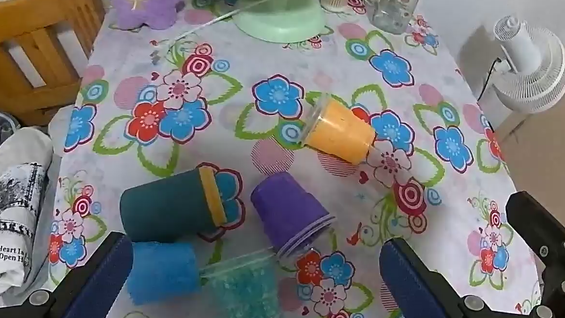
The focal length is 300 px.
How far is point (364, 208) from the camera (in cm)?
34.4
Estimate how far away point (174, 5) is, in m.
0.473
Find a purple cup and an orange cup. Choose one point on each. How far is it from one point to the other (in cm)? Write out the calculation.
Purple cup: at (293, 214), depth ≈ 27.5 cm
Orange cup: at (333, 129), depth ≈ 33.1 cm
Gap in the image plane ≈ 10.0 cm
Depth gap = 33.1 − 27.5 = 5.6 cm
Distance = √(gap in the image plane² + depth gap²) = √(10.0² + 5.6²) = 11.5 cm
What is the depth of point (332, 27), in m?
0.511
